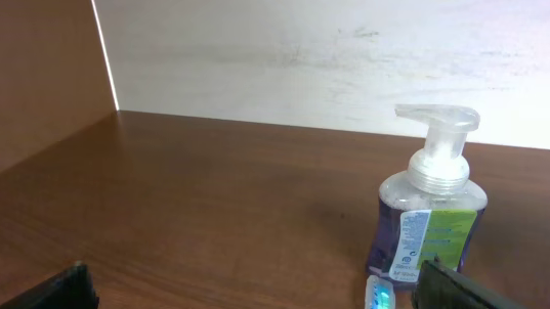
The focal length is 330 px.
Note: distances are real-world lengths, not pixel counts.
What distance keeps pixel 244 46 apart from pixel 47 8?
35.2 cm

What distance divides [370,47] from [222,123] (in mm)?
306

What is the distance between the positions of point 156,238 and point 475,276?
33.0cm

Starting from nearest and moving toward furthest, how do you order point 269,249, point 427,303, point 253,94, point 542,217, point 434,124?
point 427,303
point 434,124
point 269,249
point 542,217
point 253,94

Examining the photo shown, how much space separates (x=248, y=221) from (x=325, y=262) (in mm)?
106

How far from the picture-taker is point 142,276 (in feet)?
1.047

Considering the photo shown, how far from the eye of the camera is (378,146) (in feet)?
1.875

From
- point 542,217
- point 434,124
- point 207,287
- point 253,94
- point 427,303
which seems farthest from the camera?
point 253,94

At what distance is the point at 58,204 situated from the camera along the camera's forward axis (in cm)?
42.8

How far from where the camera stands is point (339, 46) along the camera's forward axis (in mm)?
570

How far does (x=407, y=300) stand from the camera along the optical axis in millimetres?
297

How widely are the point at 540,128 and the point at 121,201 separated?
64.4cm

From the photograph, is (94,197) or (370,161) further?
(370,161)

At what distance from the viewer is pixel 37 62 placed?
55.7cm

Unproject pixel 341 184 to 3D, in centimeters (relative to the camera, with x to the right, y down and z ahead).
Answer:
(9.2, 4.2, 46.8)

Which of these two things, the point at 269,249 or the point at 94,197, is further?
the point at 94,197

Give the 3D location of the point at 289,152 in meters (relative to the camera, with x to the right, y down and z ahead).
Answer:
(0.023, -0.002, 0.556)

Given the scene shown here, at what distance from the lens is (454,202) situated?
0.838 feet

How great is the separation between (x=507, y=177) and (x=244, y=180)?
0.372 metres

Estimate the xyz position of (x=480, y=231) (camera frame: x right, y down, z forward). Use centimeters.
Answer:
(22.9, 8.7, 37.8)

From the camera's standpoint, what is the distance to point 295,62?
60.2cm

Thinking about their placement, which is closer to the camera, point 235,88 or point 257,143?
point 257,143

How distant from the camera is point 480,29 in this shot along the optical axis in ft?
1.663
